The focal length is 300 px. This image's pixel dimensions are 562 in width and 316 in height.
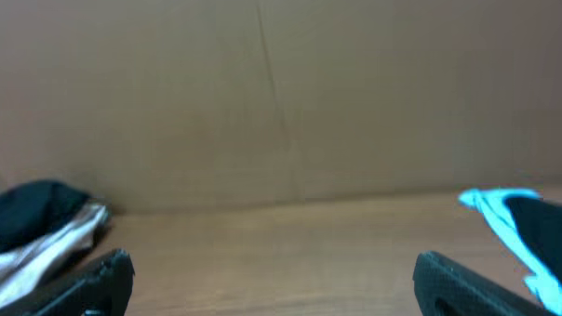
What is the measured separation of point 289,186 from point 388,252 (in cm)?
25.4

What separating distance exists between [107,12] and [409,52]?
54.6cm

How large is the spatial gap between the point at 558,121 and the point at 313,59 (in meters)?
0.455

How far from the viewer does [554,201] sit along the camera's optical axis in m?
0.559

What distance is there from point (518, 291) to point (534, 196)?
0.213 metres

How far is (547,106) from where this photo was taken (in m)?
0.539

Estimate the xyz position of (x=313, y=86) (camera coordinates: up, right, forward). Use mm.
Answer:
(133, 60, 566)

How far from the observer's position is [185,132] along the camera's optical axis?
2.132 ft

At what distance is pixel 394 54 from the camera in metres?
0.520

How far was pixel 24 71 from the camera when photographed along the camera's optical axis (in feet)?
2.046

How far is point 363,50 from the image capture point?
522 millimetres

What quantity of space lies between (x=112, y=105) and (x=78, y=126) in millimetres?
118

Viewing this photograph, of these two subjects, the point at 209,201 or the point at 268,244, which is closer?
the point at 268,244

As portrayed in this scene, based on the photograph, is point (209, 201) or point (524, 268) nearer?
point (524, 268)

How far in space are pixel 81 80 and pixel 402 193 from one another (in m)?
0.727

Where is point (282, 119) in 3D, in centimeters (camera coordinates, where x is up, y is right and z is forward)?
(7.7, 0.3, 60.7)

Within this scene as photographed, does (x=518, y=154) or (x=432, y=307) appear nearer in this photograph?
(x=432, y=307)

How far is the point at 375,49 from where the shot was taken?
519 mm

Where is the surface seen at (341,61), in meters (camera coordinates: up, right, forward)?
(0.171, 0.108, 0.536)

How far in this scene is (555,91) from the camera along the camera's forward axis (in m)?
0.525

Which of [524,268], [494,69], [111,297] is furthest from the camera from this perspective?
[494,69]

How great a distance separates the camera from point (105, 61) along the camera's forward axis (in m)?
0.590

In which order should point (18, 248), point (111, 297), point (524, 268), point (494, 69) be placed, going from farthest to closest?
point (18, 248) → point (494, 69) → point (524, 268) → point (111, 297)
